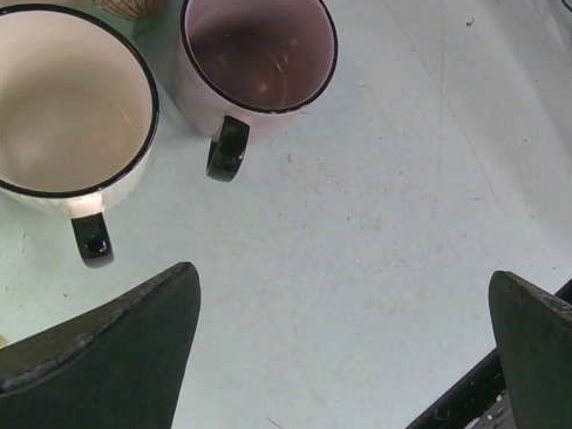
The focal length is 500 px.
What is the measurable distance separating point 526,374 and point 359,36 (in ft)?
1.119

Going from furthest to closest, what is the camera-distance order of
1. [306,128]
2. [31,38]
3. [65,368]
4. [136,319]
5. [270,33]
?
[306,128] > [270,33] > [31,38] > [136,319] > [65,368]

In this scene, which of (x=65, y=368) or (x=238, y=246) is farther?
(x=238, y=246)

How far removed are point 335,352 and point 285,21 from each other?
0.748 ft

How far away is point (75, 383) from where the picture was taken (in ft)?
0.289

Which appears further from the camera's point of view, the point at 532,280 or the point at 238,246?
the point at 532,280

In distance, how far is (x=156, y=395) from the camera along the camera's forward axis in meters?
0.122

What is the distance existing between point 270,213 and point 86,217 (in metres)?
0.141

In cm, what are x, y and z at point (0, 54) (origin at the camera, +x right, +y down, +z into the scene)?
(-13.4, -7.6, 25.6)

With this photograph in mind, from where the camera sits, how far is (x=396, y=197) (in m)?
0.393

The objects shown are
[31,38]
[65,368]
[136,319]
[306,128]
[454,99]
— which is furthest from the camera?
[454,99]

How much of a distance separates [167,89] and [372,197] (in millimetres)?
166

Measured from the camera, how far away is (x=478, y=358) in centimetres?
39.8

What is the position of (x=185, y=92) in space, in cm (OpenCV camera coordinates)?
(-5.8, -7.2, 30.9)

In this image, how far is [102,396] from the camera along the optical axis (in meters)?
0.097

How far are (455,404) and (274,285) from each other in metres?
0.182

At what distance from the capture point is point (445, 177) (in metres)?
0.409

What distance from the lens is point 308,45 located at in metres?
0.315

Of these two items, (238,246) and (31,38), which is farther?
(238,246)

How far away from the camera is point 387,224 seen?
1.272 feet

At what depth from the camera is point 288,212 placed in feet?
1.197

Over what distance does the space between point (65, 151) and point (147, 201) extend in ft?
0.180

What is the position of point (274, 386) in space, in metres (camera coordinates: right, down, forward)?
(-0.007, 0.118, 0.346)
